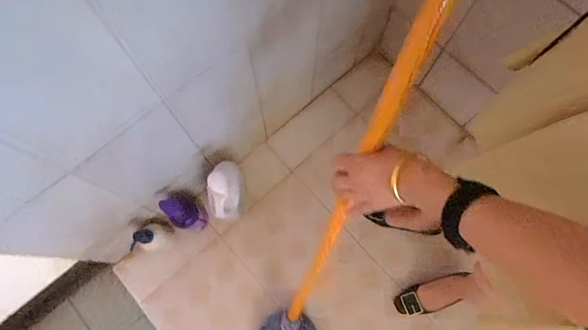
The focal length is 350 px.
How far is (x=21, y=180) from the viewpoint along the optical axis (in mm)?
526

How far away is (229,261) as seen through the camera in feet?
3.41

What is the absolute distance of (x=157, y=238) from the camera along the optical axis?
3.070 feet

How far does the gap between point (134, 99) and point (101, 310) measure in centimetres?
77.9

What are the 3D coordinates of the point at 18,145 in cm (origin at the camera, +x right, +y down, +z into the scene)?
(-38.7, -2.7, 47.7)

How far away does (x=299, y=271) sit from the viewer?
3.350 feet

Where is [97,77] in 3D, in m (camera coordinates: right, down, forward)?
(-0.295, -0.132, 0.515)

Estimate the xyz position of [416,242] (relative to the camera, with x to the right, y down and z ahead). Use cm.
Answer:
(36.3, 23.2, 103.8)

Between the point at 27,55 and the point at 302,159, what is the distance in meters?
0.79

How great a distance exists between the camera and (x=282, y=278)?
101.1 centimetres

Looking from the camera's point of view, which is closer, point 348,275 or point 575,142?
point 575,142

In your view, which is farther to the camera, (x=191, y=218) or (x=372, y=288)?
(x=372, y=288)

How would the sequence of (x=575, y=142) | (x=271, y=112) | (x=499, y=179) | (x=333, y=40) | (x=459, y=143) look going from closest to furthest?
1. (x=575, y=142)
2. (x=499, y=179)
3. (x=333, y=40)
4. (x=271, y=112)
5. (x=459, y=143)

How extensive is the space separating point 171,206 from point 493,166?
0.69m

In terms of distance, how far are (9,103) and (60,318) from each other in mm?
956

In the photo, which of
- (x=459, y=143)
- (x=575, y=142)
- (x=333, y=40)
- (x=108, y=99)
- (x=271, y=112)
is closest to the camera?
(x=575, y=142)

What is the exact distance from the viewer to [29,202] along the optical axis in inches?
22.42

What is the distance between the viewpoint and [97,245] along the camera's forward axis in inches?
33.08

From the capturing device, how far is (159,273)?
40.17 inches

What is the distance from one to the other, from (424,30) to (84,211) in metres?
0.72

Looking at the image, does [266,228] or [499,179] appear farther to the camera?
[266,228]

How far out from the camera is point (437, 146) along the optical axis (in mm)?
1147

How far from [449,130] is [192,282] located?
0.93 metres
